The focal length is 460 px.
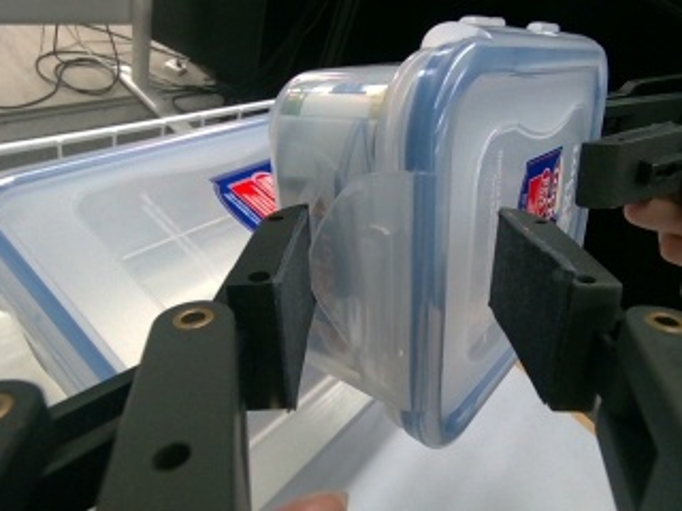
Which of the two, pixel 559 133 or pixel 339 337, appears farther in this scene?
pixel 559 133

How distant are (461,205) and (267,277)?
51 mm

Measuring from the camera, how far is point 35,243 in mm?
156

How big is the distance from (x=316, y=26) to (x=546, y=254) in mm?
1599

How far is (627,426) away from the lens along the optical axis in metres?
0.070

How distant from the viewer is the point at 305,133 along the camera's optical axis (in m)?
0.119

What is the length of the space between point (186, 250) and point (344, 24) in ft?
4.690

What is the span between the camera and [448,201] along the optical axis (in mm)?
100

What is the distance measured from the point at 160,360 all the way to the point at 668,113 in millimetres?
233

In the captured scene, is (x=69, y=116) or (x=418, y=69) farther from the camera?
(x=69, y=116)

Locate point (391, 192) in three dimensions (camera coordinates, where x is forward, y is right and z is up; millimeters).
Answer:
(99, 11, 14)

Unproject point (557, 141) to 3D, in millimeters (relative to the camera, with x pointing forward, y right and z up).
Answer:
(156, 76, 40)

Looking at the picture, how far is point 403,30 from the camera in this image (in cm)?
133.2

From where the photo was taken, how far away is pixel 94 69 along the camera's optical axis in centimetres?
193.0

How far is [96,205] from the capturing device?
17.4 centimetres

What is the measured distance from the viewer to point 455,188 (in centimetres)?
10.3

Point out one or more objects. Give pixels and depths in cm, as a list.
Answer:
- larger container (103, 254): 16.0 cm

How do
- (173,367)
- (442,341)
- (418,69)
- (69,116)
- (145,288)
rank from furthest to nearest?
(69,116) → (145,288) → (442,341) → (418,69) → (173,367)
